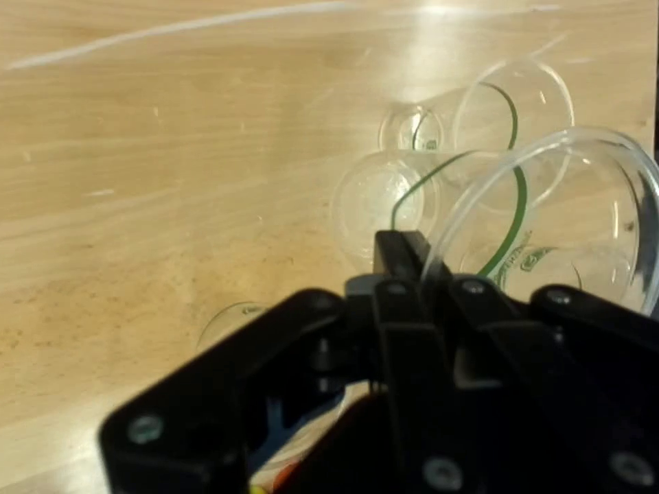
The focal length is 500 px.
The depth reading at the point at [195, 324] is 35.9 centimetres.
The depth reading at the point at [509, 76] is 42.6 centimetres.
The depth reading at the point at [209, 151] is 34.0 centimetres.
